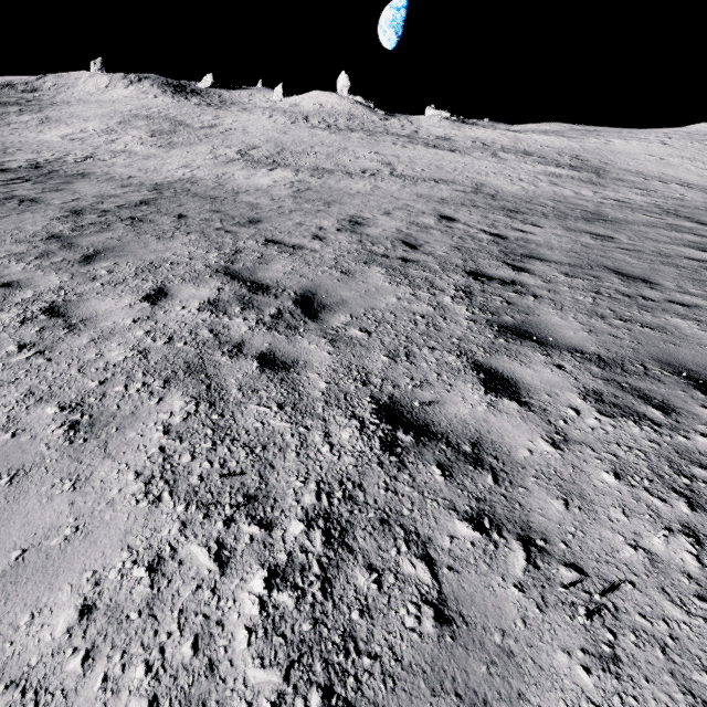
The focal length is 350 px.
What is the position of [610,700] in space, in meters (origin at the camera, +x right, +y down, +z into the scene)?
(0.92, 1.25, 1.27)

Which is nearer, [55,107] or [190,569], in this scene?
[190,569]

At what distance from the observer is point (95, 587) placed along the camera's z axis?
1546mm

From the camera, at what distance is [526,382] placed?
308cm

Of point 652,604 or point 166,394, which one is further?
point 166,394

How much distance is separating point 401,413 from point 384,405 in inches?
5.7

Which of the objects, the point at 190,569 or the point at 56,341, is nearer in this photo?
the point at 190,569

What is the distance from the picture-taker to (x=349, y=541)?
69.1 inches

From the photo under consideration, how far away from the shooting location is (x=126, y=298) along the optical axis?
14.3ft

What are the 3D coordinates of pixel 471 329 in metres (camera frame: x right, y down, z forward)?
(1.33, -0.27, 3.99)

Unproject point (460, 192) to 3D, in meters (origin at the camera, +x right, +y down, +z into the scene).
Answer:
(4.65, -7.01, 15.41)

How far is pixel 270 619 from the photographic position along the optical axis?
1.46m

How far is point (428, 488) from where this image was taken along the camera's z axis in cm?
205

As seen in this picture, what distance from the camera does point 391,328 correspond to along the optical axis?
392 centimetres

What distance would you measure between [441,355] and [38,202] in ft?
40.3

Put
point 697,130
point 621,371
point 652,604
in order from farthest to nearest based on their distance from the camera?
point 697,130 > point 621,371 > point 652,604

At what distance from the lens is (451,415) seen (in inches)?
104

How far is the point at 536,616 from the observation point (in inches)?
59.0

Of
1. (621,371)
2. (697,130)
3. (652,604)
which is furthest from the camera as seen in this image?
(697,130)

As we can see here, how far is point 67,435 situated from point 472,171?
23.9m

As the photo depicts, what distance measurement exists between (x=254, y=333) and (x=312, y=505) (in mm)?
2190

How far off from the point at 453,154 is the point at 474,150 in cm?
281

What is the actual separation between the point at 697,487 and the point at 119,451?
3.54 m
